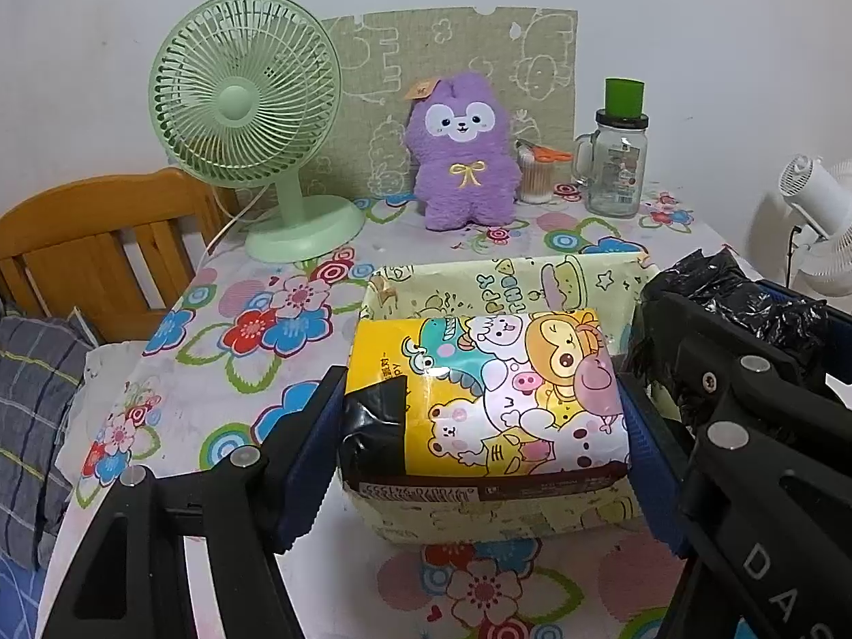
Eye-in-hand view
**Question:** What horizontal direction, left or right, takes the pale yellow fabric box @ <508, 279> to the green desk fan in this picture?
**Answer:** Left

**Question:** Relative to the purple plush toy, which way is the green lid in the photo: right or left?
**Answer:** Right

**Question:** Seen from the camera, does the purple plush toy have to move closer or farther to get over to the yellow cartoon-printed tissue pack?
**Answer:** Closer

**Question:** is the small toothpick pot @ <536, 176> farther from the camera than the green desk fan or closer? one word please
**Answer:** Farther

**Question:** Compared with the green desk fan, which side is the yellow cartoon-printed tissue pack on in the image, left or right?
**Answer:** Right

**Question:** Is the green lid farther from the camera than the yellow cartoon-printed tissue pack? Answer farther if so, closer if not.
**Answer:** Farther

